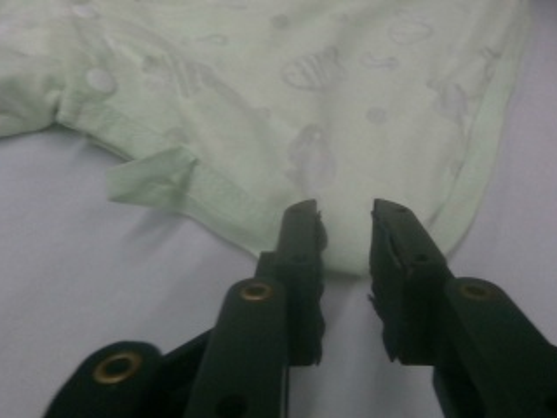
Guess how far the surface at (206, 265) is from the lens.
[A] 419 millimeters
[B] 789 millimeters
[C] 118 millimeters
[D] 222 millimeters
C

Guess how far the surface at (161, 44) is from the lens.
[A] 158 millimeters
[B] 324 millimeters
A

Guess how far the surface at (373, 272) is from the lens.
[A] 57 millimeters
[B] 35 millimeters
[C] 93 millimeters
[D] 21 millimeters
C

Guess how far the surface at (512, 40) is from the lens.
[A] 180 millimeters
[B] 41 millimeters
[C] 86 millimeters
A

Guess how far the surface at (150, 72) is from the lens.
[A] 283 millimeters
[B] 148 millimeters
B

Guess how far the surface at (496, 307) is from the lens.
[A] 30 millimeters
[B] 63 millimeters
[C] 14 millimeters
B

